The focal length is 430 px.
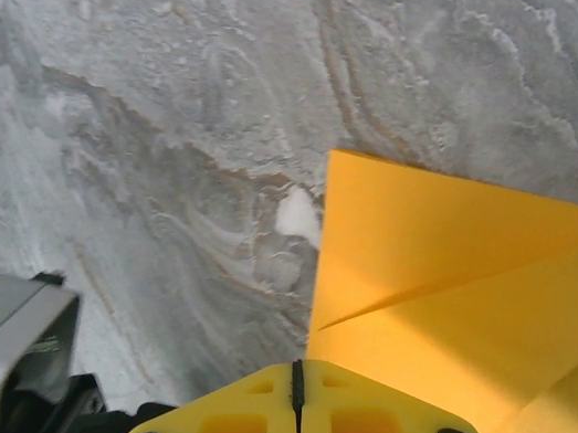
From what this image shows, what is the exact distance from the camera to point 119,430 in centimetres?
14.7

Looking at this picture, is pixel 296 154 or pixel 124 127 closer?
pixel 296 154

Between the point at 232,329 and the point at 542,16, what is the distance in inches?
5.67

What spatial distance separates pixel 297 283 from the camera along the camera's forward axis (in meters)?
0.141

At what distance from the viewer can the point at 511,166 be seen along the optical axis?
0.088 metres

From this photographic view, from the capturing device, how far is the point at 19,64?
0.328 meters

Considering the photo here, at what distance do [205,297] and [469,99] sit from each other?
133 mm

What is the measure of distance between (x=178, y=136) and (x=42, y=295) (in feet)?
0.279

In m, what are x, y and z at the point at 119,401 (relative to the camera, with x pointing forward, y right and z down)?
(0.289, -0.114, 0.125)

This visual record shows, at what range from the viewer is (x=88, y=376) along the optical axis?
0.590ft

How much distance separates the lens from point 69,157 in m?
0.281

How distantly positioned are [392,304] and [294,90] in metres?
0.068

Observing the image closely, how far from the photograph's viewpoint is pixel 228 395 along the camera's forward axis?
7.5cm

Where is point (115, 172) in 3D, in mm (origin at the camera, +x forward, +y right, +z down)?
(232, -93, -23)

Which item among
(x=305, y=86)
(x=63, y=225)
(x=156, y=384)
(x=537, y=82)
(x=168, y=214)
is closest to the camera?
(x=537, y=82)

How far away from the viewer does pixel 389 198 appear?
109 millimetres

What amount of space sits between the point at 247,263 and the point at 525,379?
0.319 ft

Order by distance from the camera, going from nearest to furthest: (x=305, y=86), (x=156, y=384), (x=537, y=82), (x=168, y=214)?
(x=537, y=82)
(x=305, y=86)
(x=168, y=214)
(x=156, y=384)

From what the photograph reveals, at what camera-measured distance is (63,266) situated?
33.1 centimetres

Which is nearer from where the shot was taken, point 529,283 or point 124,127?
point 529,283

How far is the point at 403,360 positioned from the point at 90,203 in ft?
0.732

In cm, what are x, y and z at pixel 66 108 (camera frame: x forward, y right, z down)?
(27.0, -13.9, -6.7)

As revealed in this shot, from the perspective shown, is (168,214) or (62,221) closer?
(168,214)
